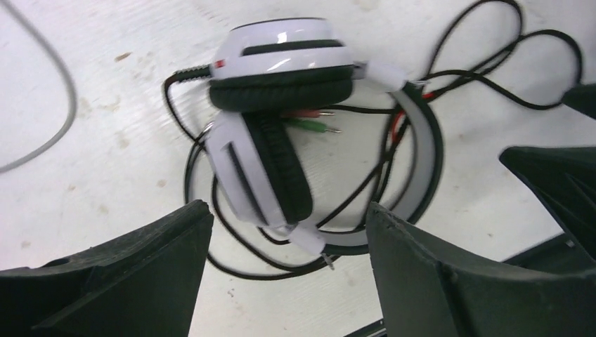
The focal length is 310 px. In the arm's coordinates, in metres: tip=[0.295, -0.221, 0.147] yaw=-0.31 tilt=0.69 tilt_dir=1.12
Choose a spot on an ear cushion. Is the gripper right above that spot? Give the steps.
Ear cushion: at (274, 147)
Going straight down, the gripper lands at: (281, 187)
Error right in the image ≈ -0.004 m
Error up in the image ≈ 0.024 m
Image right, in the arm's axes = (cos(yaw), sin(yaw)) = (cos(-0.31), sin(-0.31)) = (0.952, -0.305)
Image up, in the arm's axes = (-sin(yaw), cos(yaw)) = (0.305, 0.952)
Move = error right * image right + error up * image up = -0.004 * (0.952, -0.305) + 0.024 * (0.305, 0.952) = (0.004, 0.024) m
New position = tip + move = (0.295, -0.221) + (0.004, 0.024) = (0.299, -0.197) m
Length of the move = sqrt(0.004^2 + 0.024^2) = 0.024 m
Lined up (within 0.02 m)? 0.024 >= 0.02, so no
